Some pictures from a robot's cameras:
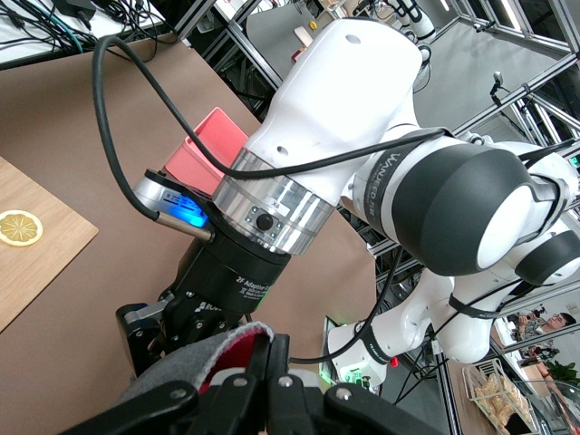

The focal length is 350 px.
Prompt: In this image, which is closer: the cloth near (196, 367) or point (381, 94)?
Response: cloth near (196, 367)

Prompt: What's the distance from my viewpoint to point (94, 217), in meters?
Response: 0.651

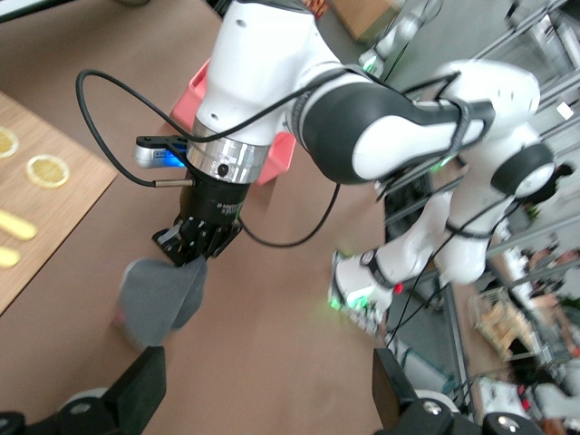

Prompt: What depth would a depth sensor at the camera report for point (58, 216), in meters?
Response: 0.577

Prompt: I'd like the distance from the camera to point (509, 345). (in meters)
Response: 1.849

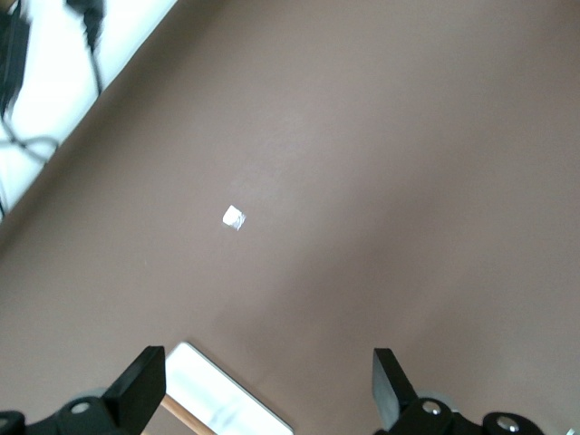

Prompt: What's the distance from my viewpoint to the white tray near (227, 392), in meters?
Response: 0.574

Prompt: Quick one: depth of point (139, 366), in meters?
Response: 0.129

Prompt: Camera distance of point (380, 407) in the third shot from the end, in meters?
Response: 0.103

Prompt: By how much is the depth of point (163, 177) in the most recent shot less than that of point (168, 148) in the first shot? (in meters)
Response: 0.358

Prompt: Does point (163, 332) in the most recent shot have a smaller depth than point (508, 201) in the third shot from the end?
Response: No

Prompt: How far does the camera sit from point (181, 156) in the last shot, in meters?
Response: 0.550

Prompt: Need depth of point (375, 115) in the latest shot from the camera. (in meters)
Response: 0.538

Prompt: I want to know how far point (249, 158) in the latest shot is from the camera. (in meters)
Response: 0.547

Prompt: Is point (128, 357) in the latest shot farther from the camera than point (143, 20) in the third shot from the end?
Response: No

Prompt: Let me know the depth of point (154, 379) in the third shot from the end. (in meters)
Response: 0.156

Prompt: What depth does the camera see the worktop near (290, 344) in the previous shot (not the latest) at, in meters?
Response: 0.818

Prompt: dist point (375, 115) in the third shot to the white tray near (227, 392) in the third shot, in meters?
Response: 0.504

